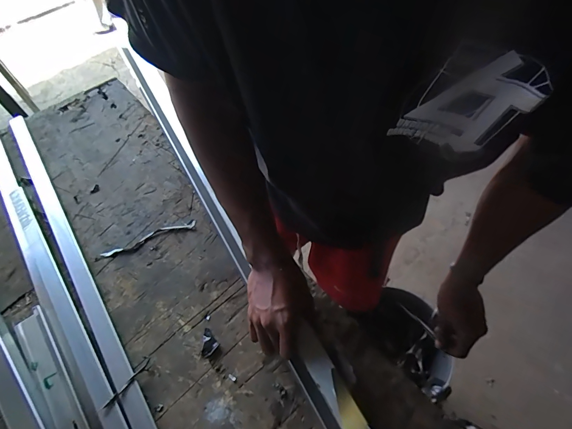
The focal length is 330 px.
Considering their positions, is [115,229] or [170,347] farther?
[115,229]

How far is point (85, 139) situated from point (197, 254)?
387 mm

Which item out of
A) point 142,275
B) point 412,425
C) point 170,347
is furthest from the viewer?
point 142,275

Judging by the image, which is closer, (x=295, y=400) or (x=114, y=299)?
(x=295, y=400)

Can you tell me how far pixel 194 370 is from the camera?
0.463 m

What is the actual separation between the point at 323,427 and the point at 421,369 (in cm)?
62.7

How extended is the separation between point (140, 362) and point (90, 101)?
604 mm

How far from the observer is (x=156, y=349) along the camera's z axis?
0.479m

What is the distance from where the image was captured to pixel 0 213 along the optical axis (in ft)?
2.030

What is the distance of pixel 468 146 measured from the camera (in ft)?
0.937

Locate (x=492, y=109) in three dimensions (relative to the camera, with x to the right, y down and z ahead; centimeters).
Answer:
(15.9, -8.1, 25.0)

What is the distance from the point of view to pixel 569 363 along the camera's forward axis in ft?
3.902

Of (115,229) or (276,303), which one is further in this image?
(115,229)

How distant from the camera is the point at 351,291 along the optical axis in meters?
0.654

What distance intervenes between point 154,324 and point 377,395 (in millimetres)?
338

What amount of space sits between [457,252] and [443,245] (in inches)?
2.32

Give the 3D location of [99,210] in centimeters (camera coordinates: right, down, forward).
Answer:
(-35.0, -0.7, 61.0)

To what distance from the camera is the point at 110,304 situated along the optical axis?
51.3cm

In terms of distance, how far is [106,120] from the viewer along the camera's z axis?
0.728m

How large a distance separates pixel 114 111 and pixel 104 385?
0.570 m

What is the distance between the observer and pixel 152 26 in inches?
12.03

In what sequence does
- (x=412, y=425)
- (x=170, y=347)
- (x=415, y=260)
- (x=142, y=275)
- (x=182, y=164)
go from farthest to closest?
(x=415, y=260) > (x=182, y=164) > (x=142, y=275) > (x=170, y=347) > (x=412, y=425)

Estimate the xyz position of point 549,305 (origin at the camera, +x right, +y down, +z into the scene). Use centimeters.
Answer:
(105.5, 36.3, 130.4)
